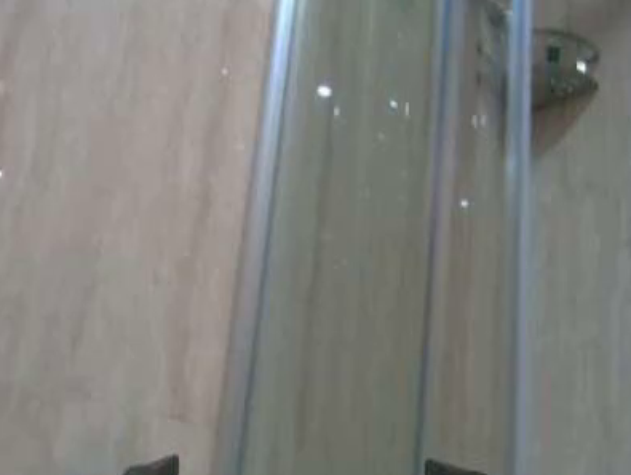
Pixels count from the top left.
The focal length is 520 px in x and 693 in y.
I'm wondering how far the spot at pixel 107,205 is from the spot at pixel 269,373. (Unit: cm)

I'd say 30.4 cm.

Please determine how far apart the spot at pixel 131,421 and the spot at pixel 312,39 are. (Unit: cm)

They're about 57.3 cm apart.

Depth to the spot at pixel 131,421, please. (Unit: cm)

It's about 70.7 cm away.

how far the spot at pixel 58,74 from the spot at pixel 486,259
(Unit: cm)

Somewhere around 59.3 cm.

